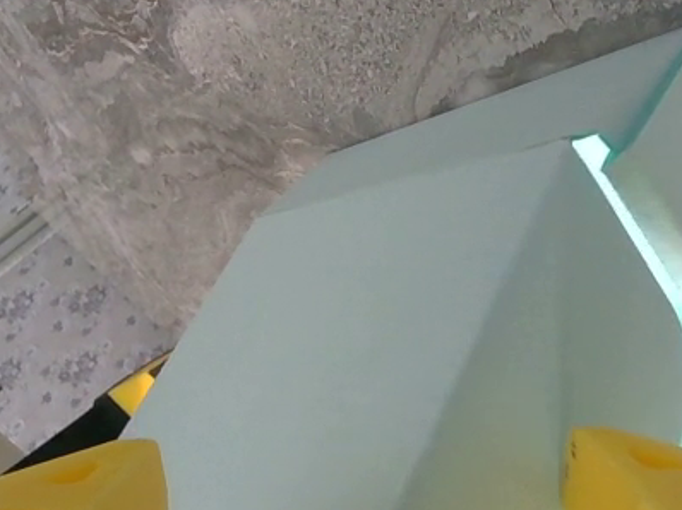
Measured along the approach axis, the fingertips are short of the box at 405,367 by 15 millimeters.
